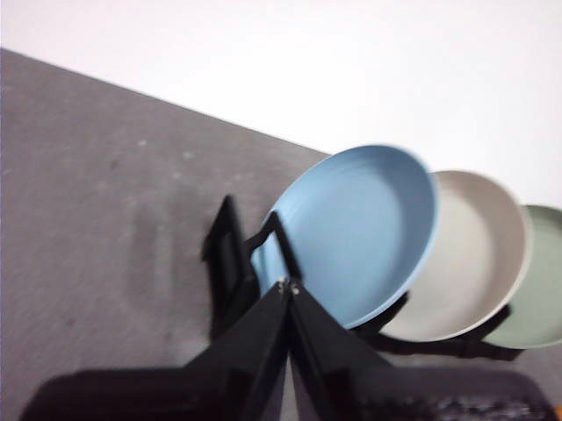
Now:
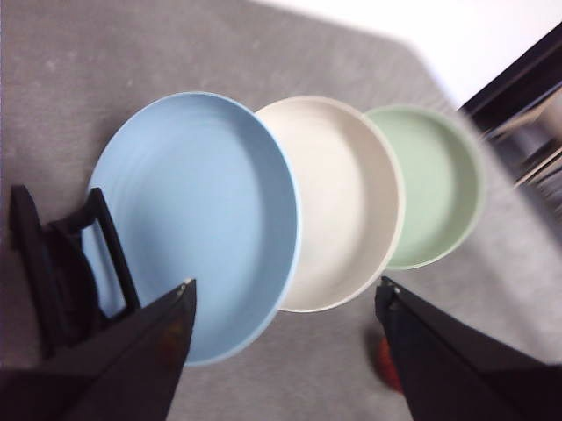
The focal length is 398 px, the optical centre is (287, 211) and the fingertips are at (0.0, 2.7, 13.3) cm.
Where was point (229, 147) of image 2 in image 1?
[378, 188]
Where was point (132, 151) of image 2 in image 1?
[298, 200]
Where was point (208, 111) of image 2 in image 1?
[366, 161]
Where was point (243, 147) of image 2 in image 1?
[390, 185]
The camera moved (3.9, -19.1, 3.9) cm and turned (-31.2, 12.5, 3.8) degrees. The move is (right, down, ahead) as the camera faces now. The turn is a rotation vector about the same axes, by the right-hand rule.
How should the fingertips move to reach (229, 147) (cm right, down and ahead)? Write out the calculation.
In image 1: (378, 188)
Lens distortion: small
With the camera's turn undone = (378, 188) rotated by (31.2, -12.5, -3.8) degrees = (287, -63)
Parallax in y = -63 - 147 = -210 px
Pixels from centre = -63 - 211 = -274 px
Depth = (focal length * move down - pixels from centre * move ahead) / parallax = (398 * (-19.1) - (-274) * 3.9) / (-210) = (-7601.8 - (-1068.6)) / (-210) = -6533.2 / (-210) = 31.1 cm
Right of the camera = (x - centre x) * depth / focal length = (229 - 287) * 31.1 / 398 = -4.5 cm
Down from the camera = (y - centre y) * depth / focal length = (147 - 211) * 31.1 / 398 = -5.0 cm
Offset = (right, down, depth) - fingertips = (-4.5, -5.0, 31.1) - (0.0, 2.7, 13.3) = (-4.5, -7.7, 17.8) cm
Is that point where the fingertips would close? no
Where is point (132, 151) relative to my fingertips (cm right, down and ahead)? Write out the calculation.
In image 1: (298, 200)
Lens distortion: small
With the camera's turn undone = (298, 200) rotated by (31.2, -12.5, -3.8) degrees = (192, -47)
Parallax in y = -47 - 151 = -198 px
Pixels from centre = -47 - 211 = -258 px
Depth = (focal length * move down - pixels from centre * move ahead) / parallax = (398 * (-19.1) - (-258) * 3.9) / (-198) = (-7601.8 - (-1006.2)) / (-198) = -6595.6 / (-198) = 33.3 cm
Right of the camera = (x - centre x) * depth / focal length = (132 - 287) * 33.3 / 398 = -13.0 cm
Down from the camera = (y - centre y) * depth / focal length = (151 - 211) * 33.3 / 398 = -5.0 cm
Offset = (right, down, depth) - fingertips = (-13.0, -5.0, 33.3) - (0.0, 2.7, 13.3) = (-13.0, -7.7, 20.0) cm
Is that point where the fingertips would close? no
